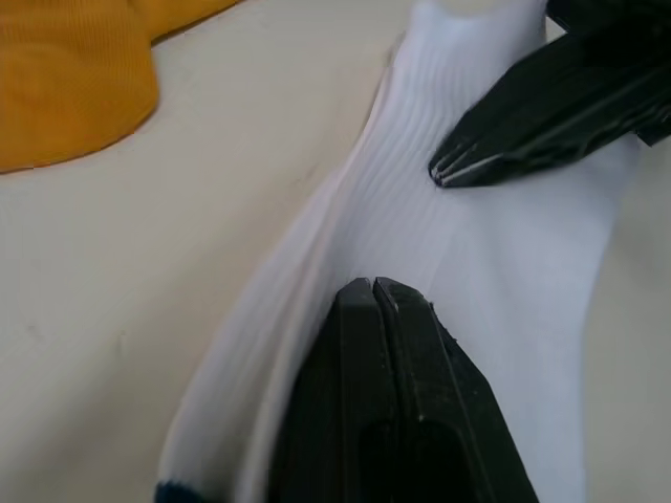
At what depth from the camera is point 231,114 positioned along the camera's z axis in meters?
0.131

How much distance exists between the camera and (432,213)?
0.374 ft

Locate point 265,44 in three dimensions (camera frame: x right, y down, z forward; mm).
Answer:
(-26, -77, 154)

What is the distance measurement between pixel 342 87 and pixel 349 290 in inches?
3.52

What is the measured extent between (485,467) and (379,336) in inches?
0.93

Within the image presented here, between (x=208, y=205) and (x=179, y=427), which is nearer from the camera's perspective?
(x=179, y=427)

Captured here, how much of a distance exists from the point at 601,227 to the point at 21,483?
157 millimetres

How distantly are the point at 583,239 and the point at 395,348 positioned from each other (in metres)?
0.089

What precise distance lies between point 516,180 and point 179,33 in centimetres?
12.7

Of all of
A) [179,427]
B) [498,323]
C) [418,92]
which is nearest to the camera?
[179,427]

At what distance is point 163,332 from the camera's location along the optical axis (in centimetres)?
9.0

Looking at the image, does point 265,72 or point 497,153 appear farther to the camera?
point 265,72

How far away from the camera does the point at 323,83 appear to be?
0.146m

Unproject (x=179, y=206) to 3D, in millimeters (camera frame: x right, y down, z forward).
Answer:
(-41, -12, 109)

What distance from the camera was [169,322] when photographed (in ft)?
0.298

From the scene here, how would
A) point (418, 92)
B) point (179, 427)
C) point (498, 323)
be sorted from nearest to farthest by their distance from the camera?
point (179, 427) < point (498, 323) < point (418, 92)

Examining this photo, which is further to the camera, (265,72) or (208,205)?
(265,72)

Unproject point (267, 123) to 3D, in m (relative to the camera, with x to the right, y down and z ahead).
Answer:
(-0.021, -0.041, 0.131)

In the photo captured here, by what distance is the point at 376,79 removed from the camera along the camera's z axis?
15.1 cm

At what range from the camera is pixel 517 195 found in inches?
4.87

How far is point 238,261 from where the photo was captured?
3.97 inches

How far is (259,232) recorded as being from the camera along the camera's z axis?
107 mm

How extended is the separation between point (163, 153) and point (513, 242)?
4.03 inches
